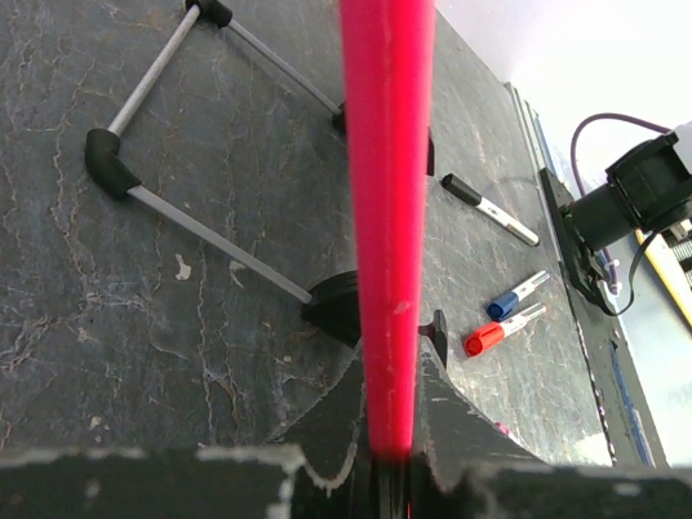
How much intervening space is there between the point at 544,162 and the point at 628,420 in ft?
1.225

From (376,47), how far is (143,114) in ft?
0.710

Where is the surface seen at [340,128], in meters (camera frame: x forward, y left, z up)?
(0.353, 0.003, 0.081)

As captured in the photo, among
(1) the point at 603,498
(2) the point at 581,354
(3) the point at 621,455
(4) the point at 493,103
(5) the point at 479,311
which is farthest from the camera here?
(4) the point at 493,103

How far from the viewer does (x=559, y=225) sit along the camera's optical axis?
0.602 meters

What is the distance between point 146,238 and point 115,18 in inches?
4.40

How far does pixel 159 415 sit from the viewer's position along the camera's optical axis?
17.4cm

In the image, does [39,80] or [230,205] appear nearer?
[39,80]

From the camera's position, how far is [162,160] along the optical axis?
0.230 m

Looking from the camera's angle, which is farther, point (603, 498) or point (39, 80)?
point (39, 80)

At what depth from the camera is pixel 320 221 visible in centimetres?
28.8

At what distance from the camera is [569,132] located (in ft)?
2.909

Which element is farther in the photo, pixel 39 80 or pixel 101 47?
pixel 101 47

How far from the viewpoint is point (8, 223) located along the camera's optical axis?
17.3 centimetres

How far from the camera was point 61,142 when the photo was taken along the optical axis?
0.200 meters

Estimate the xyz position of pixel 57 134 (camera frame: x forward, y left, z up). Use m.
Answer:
(0.201, 0.097, 0.042)

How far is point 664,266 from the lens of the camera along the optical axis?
3.146 feet

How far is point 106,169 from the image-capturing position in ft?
0.665

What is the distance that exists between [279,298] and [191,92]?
0.348 feet

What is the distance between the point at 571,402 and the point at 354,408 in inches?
14.03

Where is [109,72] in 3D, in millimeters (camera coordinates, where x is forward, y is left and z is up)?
(234, 94, 74)

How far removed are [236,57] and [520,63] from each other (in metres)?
0.605

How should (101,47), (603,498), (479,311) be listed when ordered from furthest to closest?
(479,311), (101,47), (603,498)
